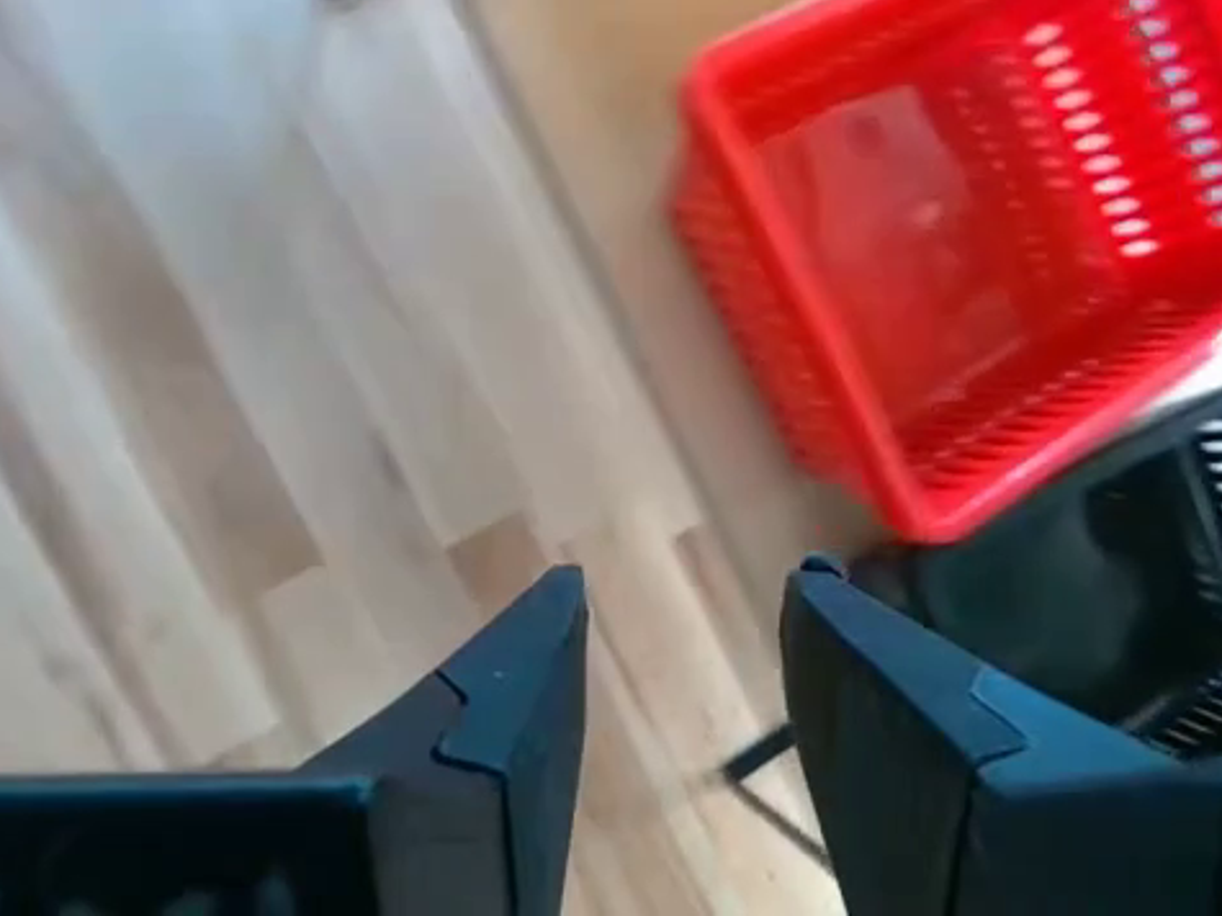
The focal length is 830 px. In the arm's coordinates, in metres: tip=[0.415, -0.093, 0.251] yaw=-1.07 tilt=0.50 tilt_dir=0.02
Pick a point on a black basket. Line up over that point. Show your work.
Black basket: pixel (1187, 590)
Spot straight below the gripper: (486, 543)
Gap right in the image ≈ 0.359 m
Gap up in the image ≈ -0.025 m
Image right, in the arm's axes = (cos(yaw), sin(yaw)) = (cos(-1.07), sin(-1.07)) = (0.480, -0.877)
Image up, in the arm's axes = (-sin(yaw), cos(yaw)) = (0.877, 0.480)
Move = gap right × image right + gap up × image up = 0.359 × (0.480, -0.877) + (-0.025) × (0.877, 0.480) = (0.150, -0.327) m
Goal = tip + move = (0.415, -0.093) + (0.150, -0.327) = (0.565, -0.420) m
Length of the move = √(0.150² + (-0.327)²) = 0.360 m
Lined up already (within 0.02 m)? 0.360 ≥ 0.02, so no
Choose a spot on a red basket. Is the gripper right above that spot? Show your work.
Red basket: pixel (1002, 196)
Spot straight below the gripper: (486, 543)
Gap right in the image ≈ 0.253 m
Gap up in the image ≈ 0.173 m
Image right, in the arm's axes = (cos(yaw), sin(yaw)) = (cos(-1.07), sin(-1.07)) = (0.480, -0.877)
Image up, in the arm's axes = (-sin(yaw), cos(yaw)) = (0.877, 0.480)
Move = gap right × image right + gap up × image up = 0.253 × (0.480, -0.877) + 0.173 × (0.877, 0.480) = (0.273, -0.139) m
Goal = tip + move = (0.415, -0.093) + (0.273, -0.139) = (0.688, -0.232) m
Length of the move = √(0.273² + (-0.139)²) = 0.306 m
Lined up (within 0.02 m)? 0.306 ≥ 0.02, so no
